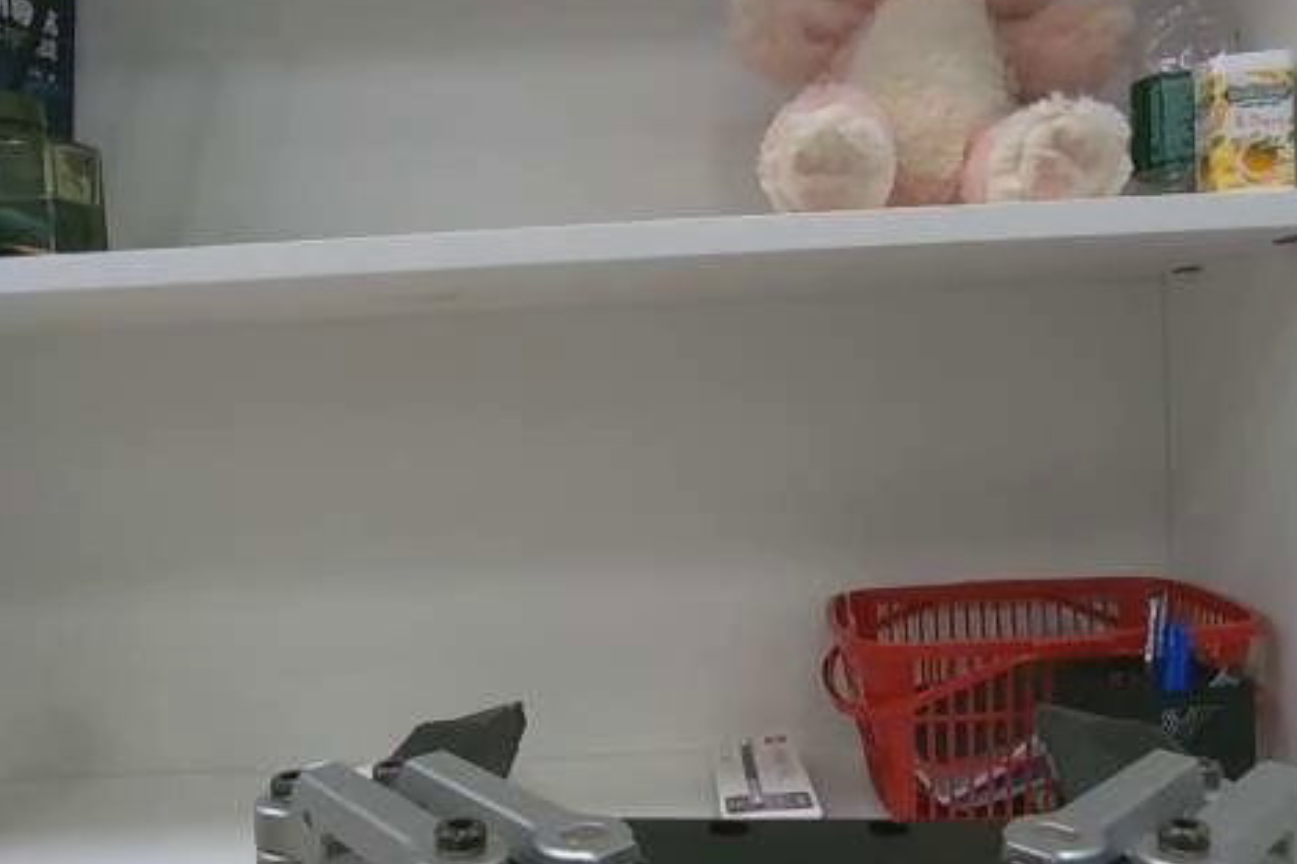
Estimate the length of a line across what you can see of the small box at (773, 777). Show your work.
Physical size ≈ 5.8 cm
Opposite edges: (716, 777), (809, 777)
Size in pixels = 809 − 716 = 93 px
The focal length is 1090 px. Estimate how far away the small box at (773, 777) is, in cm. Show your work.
Distance = focal length × physical size / size in pixels = 1090 × 5.8 / 93 = 68.0 cm
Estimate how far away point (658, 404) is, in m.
0.771
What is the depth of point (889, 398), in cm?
76.9
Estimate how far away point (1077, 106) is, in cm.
54.2
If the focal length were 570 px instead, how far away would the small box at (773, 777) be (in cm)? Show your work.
Distance = focal length × physical size / size in pixels = 570 × 5.8 / 93 = 35.5 cm
